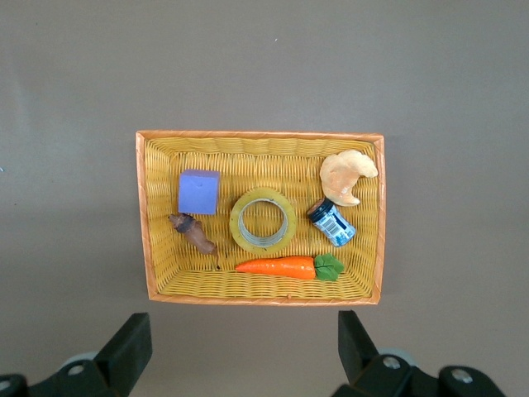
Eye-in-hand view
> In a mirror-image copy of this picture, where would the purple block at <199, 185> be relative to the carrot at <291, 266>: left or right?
Right.
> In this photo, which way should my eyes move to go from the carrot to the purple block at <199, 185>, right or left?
Left.
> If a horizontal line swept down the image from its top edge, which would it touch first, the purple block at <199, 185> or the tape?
The purple block.
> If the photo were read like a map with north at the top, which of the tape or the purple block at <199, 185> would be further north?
The purple block.
